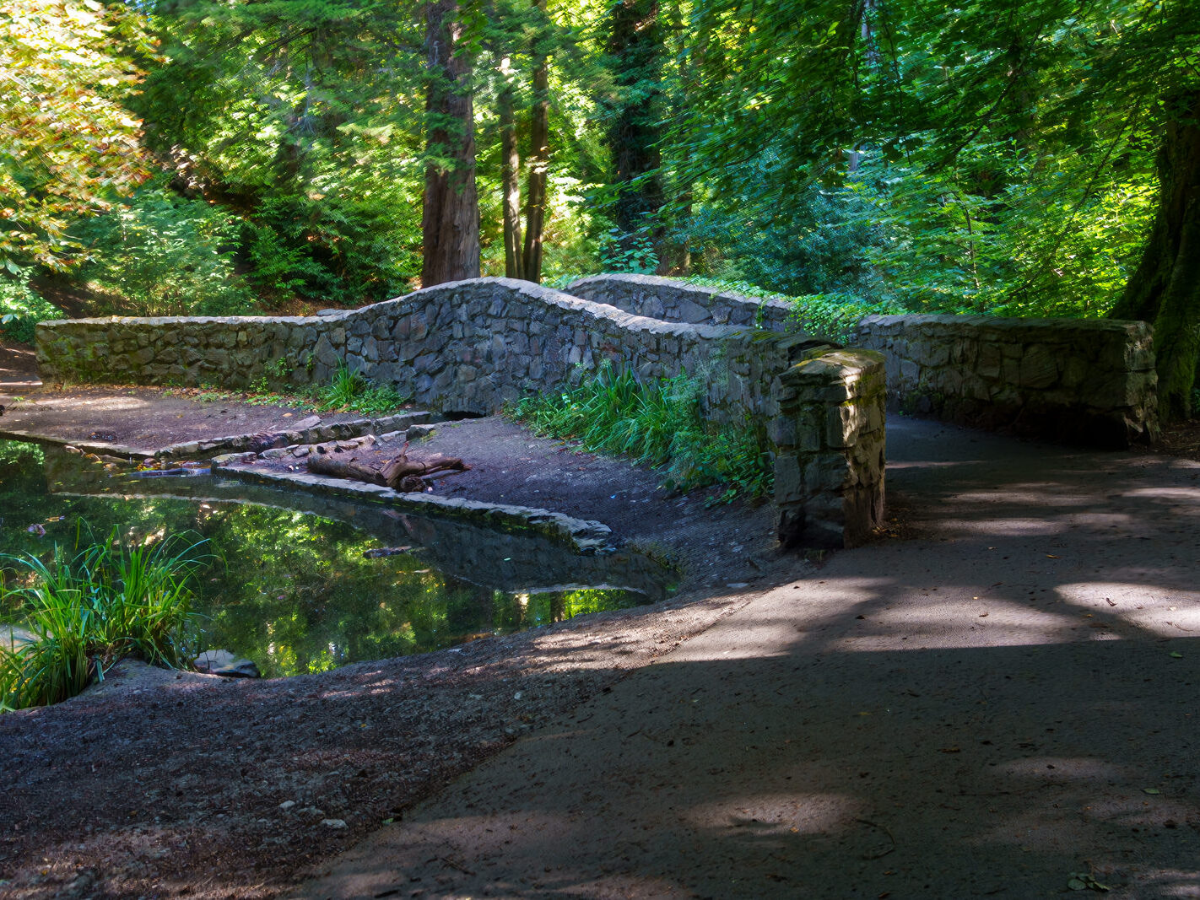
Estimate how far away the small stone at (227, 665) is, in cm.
503.9
